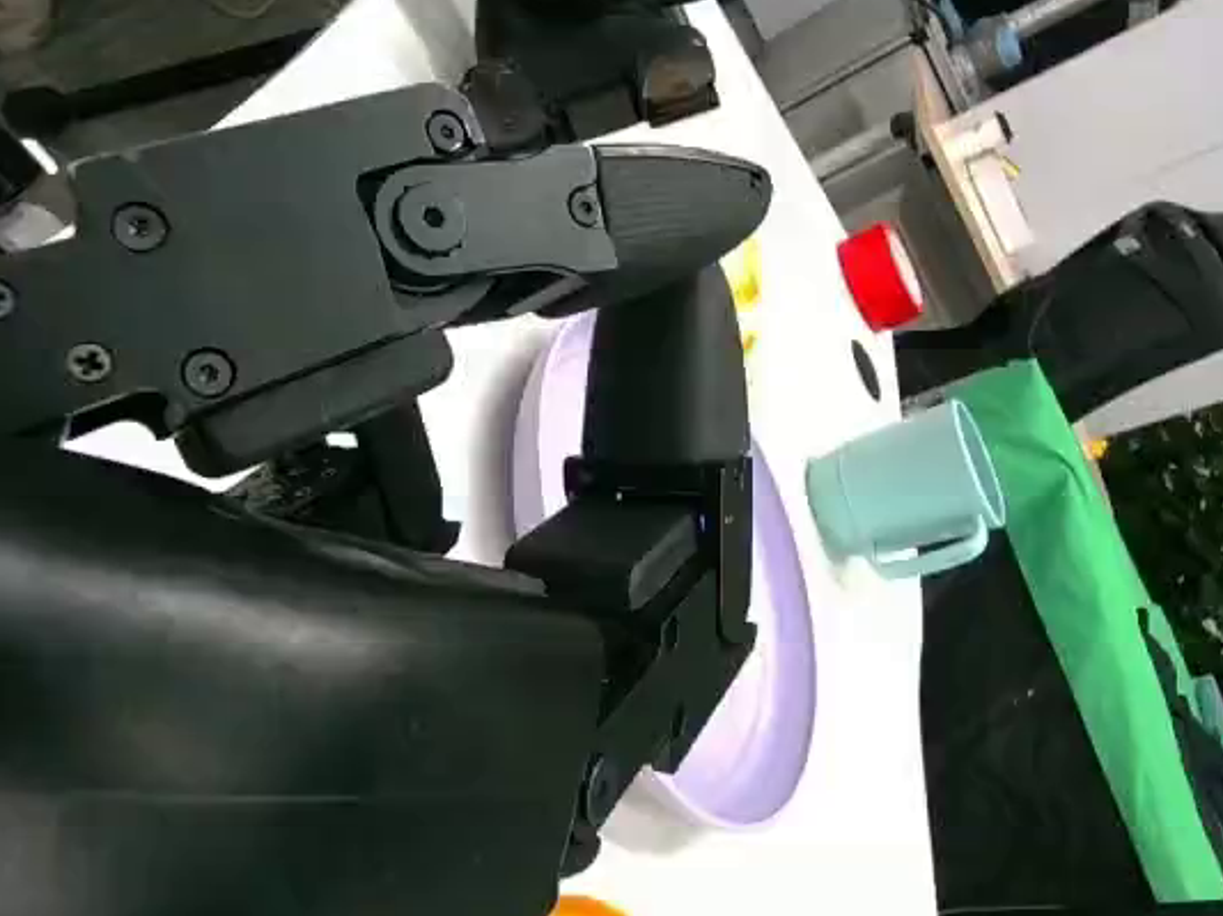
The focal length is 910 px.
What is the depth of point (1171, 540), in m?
3.605
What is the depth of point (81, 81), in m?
1.084
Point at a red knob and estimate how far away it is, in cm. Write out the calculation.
Location: (882, 272)
Opposite edges: (860, 230), (901, 327)
Apparent span = sqrt((901 - 860)^2 + (327 - 230)^2) = 105 px
Actual span: about 9.6 cm
Distance from the camera = focal length * actual span / apparent span = 910 * 9.6 / 105 = 83.2 cm
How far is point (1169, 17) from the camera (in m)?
1.752
